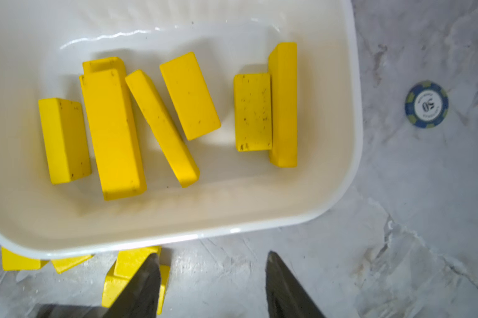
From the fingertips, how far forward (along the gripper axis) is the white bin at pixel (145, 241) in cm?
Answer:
2.7 centimetres
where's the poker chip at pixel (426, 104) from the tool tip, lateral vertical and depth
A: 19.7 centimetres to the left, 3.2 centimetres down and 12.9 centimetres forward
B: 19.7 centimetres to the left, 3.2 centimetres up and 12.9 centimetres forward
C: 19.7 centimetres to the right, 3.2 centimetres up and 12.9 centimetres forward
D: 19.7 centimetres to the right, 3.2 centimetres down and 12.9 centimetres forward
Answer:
C
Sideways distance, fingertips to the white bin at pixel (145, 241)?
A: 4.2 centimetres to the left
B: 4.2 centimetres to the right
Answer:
A
